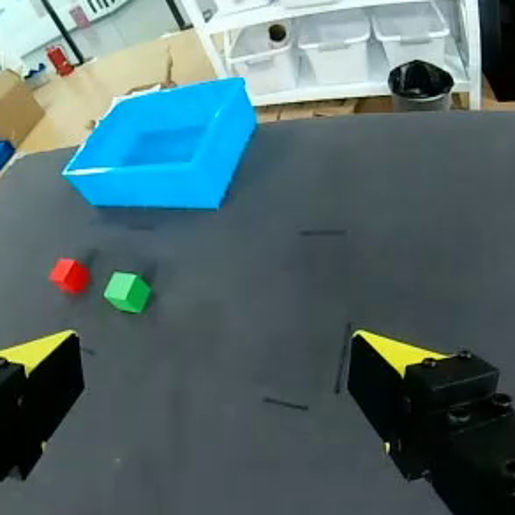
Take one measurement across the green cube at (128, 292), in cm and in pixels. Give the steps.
Actual size: about 4.5 cm
Edge pixels: (108, 282), (148, 302)
Size in the image = sqrt((148 - 108)^2 + (302 - 282)^2) = 45 px
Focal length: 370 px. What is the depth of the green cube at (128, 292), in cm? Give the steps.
Distance = focal length * actual size / size in the image = 370 * 4.5 / 45 = 37.0 cm
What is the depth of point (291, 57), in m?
1.479
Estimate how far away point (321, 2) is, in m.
1.174
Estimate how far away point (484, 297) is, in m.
0.236
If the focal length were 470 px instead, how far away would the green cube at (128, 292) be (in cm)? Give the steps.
Distance = focal length * actual size / size in the image = 470 * 4.5 / 45 = 47.0 cm
